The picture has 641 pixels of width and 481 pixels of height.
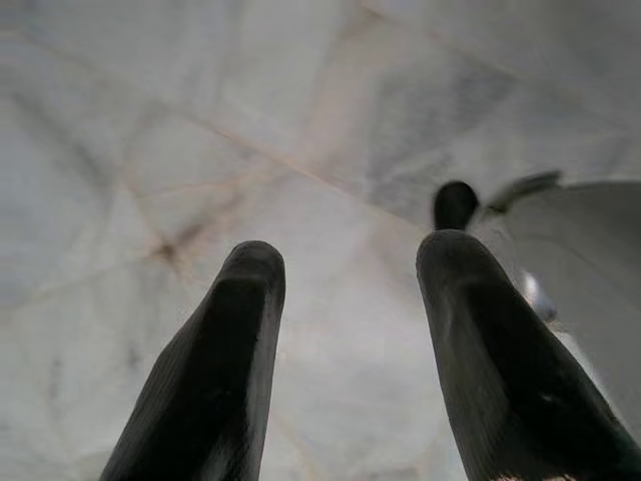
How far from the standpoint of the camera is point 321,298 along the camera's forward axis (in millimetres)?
669

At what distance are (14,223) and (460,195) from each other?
32.40 inches

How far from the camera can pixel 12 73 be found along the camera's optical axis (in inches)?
32.13

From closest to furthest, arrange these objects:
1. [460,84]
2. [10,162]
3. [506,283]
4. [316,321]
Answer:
[506,283], [460,84], [316,321], [10,162]

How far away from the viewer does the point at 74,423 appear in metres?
0.809

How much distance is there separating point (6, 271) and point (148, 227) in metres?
0.348

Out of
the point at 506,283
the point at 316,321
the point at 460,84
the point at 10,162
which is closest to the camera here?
the point at 506,283

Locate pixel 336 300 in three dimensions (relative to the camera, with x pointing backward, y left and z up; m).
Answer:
(-0.665, -0.020, -0.097)

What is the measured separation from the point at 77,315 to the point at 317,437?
501 mm

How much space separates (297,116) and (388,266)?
0.272 m

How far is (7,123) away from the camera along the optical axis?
0.800 m

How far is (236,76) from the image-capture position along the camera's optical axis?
0.634 m

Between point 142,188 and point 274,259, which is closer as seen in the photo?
point 274,259

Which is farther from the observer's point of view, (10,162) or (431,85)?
(10,162)

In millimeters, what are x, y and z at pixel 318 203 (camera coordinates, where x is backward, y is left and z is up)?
(-645, 8, 58)

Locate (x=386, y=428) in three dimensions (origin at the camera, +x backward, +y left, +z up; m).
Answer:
(-0.689, -0.106, -0.319)

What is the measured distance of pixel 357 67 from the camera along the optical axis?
60.7 centimetres

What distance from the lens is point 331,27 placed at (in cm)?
60.4

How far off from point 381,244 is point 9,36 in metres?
0.867

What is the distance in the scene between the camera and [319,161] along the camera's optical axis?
24.99 inches

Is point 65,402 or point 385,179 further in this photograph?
point 65,402

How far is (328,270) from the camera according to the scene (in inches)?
25.97

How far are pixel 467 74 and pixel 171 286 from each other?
58.1cm
